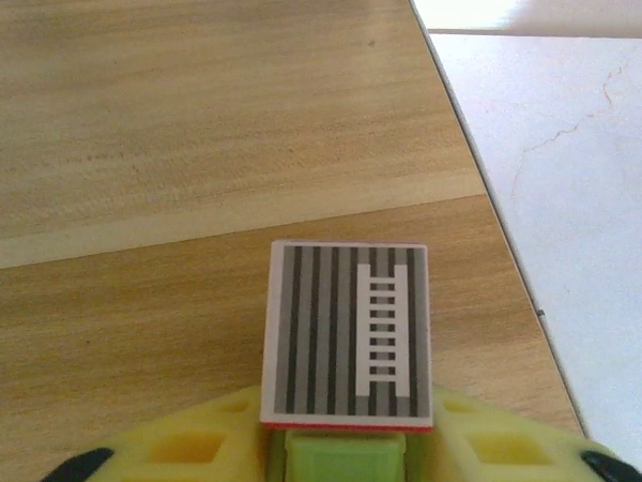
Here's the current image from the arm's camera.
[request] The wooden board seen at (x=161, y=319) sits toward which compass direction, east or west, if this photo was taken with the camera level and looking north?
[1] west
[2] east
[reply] 1
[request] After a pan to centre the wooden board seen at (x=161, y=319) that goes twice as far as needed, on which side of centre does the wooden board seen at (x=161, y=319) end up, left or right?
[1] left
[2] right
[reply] 2
